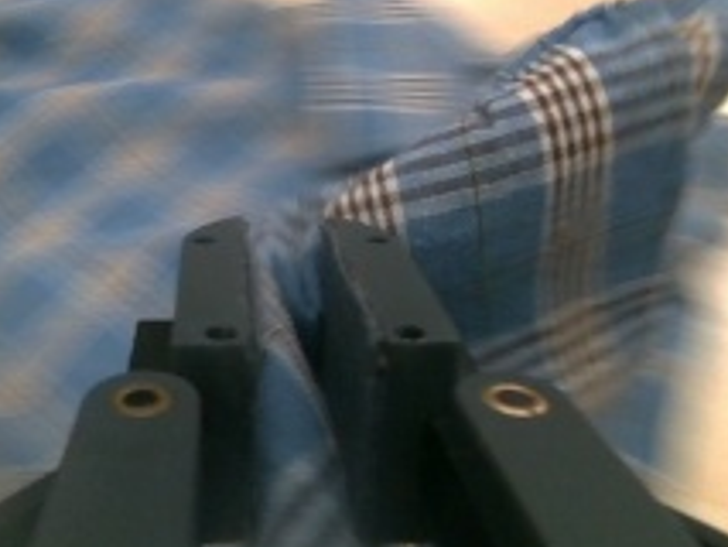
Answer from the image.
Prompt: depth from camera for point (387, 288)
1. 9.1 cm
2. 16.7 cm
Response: 1.

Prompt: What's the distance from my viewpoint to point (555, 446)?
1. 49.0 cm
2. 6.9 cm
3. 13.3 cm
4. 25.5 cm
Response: 2.

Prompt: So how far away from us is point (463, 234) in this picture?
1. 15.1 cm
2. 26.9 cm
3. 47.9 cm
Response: 1.

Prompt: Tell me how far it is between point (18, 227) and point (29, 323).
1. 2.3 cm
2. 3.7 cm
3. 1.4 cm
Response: 2.

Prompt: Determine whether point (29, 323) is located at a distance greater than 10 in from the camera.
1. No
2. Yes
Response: 1.

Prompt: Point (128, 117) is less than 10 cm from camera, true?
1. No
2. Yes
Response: 1.

